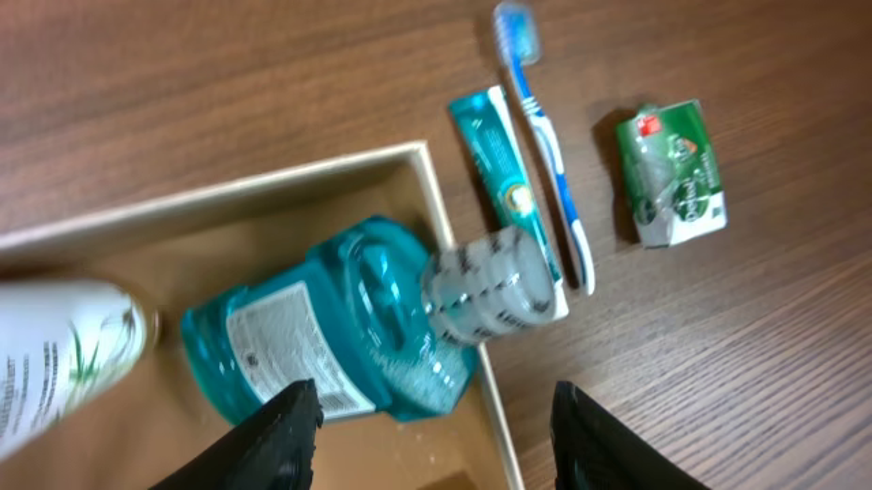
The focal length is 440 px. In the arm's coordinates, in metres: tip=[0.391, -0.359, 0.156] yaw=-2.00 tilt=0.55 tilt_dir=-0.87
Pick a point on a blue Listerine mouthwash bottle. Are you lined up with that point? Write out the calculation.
Blue Listerine mouthwash bottle: pixel (329, 325)
Going straight down, the gripper lands at: (392, 351)
Offset right in the picture ≈ -0.021 m
Offset up in the picture ≈ 0.007 m
Picture right, in the arm's axes = (cos(yaw), sin(yaw)) = (cos(-2.00), sin(-2.00)) = (-0.416, -0.909)
Picture up, in the arm's axes = (-sin(yaw), cos(yaw)) = (0.909, -0.416)
Move = offset right × picture right + offset up × picture up = -0.021 × (-0.416, -0.909) + 0.007 × (0.909, -0.416) = (0.015, 0.016) m
Goal = tip + move = (0.391, -0.359) + (0.015, 0.016) = (0.406, -0.343) m
Length of the move = √(0.015² + 0.016²) = 0.022 m
Lined up (within 0.02 m)? 0.022 ≥ 0.02, so no
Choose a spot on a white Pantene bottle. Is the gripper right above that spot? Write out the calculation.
White Pantene bottle: pixel (76, 328)
Going straight down, the gripper lands at: (392, 351)
Offset right in the picture ≈ -0.108 m
Offset up in the picture ≈ 0.005 m
Picture right, in the arm's axes = (cos(yaw), sin(yaw)) = (cos(-2.00), sin(-2.00)) = (-0.416, -0.909)
Picture up, in the arm's axes = (-sin(yaw), cos(yaw)) = (0.909, -0.416)
Move = offset right × picture right + offset up × picture up = -0.108 × (-0.416, -0.909) + 0.005 × (0.909, -0.416) = (0.049, 0.096) m
Goal = tip + move = (0.391, -0.359) + (0.049, 0.096) = (0.440, -0.263) m
Length of the move = √(0.049² + 0.096²) = 0.108 m
Lined up (within 0.02 m)? 0.108 ≥ 0.02, so no
